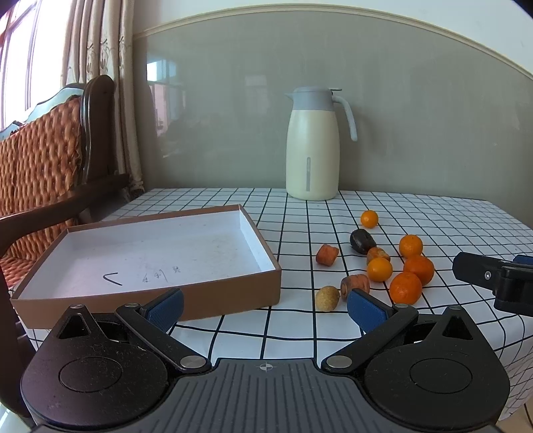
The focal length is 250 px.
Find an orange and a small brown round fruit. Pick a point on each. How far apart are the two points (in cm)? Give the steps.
Orange: pixel (406, 286), depth: about 24.0 cm
Small brown round fruit: pixel (326, 298), depth: about 24.5 cm
Gap in the image plane: about 9.3 cm
Depth gap = 24.5 - 24.0 = 0.5 cm
Straight-line distance = sqrt(gap in the image plane^2 + depth gap^2) = sqrt(9.3^2 + 0.5^2) = 9.3 cm
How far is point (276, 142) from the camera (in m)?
0.678
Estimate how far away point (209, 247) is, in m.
0.384
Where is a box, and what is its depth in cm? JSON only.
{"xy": [213, 253], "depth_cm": 36.7}
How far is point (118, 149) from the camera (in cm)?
67.6
